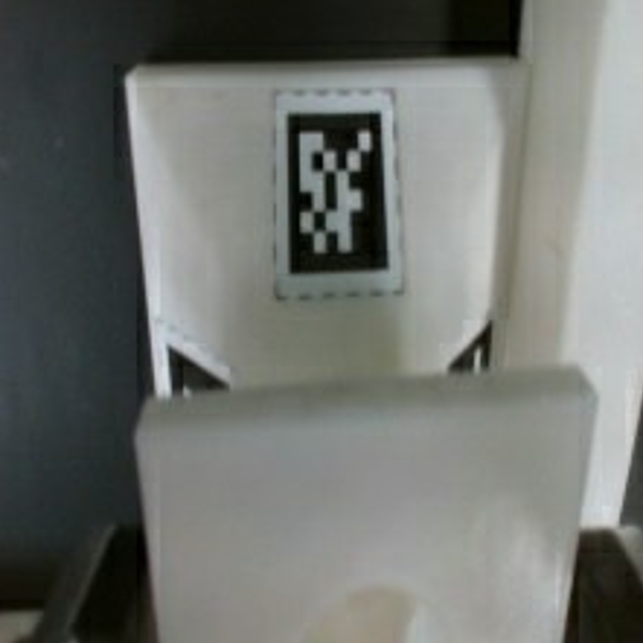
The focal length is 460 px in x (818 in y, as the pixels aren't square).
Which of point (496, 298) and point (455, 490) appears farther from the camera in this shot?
point (496, 298)

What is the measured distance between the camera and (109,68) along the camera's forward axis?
0.335ft

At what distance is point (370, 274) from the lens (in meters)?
0.107

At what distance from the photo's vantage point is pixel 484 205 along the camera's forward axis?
0.104m

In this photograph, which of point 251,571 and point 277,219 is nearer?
point 251,571

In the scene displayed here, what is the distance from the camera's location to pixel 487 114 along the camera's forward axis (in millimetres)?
99

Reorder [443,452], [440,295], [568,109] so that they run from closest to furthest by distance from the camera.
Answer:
1. [443,452]
2. [568,109]
3. [440,295]

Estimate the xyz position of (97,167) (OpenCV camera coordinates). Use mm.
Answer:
(-52, -20, 107)

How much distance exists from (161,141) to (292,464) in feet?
0.192

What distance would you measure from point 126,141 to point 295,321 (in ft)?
0.147

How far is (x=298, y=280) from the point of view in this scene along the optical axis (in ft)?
0.348

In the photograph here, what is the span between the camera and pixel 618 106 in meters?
0.081

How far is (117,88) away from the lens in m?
0.103

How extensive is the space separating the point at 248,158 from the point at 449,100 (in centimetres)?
4.5

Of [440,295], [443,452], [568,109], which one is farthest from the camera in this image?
[440,295]

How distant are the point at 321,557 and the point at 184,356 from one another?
0.054 meters

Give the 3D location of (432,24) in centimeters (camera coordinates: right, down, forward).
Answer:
(2.5, -3.8, 10.5)

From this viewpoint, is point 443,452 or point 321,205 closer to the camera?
point 443,452

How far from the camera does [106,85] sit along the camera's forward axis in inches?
4.05

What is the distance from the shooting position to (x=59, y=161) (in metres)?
0.106

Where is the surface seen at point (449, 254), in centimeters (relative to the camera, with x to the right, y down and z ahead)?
(3.0, -0.9, 10.8)

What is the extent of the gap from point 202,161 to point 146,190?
1.3cm

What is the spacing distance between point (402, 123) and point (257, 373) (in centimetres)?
4.7
